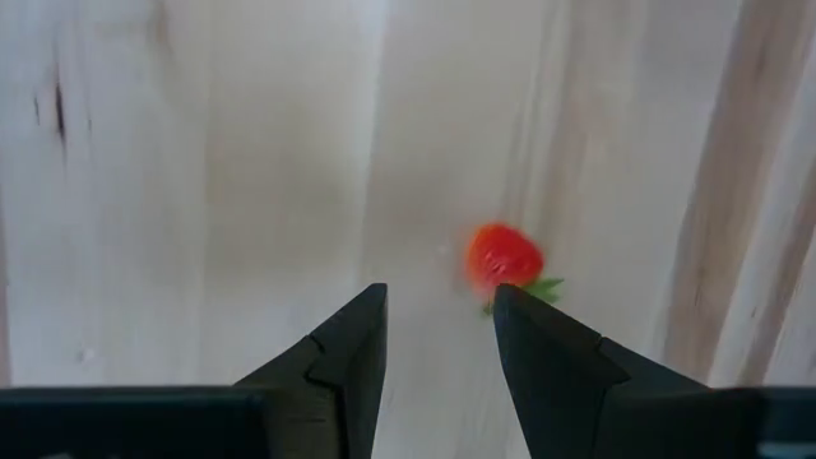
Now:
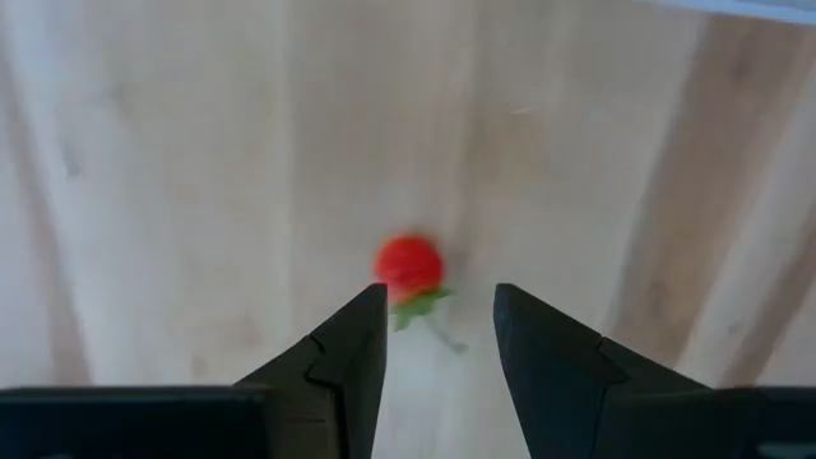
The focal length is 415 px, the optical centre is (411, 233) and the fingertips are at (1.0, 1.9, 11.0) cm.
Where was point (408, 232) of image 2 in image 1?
[497, 220]
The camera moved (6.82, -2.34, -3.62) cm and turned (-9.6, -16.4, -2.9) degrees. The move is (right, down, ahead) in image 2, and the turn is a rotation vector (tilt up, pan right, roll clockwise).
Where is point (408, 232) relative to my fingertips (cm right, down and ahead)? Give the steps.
Same point in image 1: (497, 220)
Lens distortion: small
With the camera's turn undone = (497, 220) rotated by (9.6, 16.4, 2.9) degrees = (639, 152)
Parallax in x = 639 − 408 = 231 px
Pixels from centre = 639 − 411 = 228 px
Depth = (focal length × move right − pixels from centre × move ahead) ÷ parallax = (415 × 6.82 − 228 × (-3.62)) ÷ 231 = (2830.3 − (-825.36)) ÷ 231 = 3655.66 ÷ 231 = 15.8 cm
Right of the camera = (x − centre x) × depth ÷ focal length = (408 − 411) × 15.8 ÷ 415 = -0.1 cm
Down from the camera = (y − centre y) × depth ÷ focal length = (232 − 233) × 15.8 ÷ 415 = 0.0 cm
From the fingertips = (right, down, depth) − fingertips = (-0.1, 0.0, 15.8) − (1.0, 1.9, 11.0) = (-1.1, -1.9, 4.8) cm
Would the fingertips close on that exact spot? no
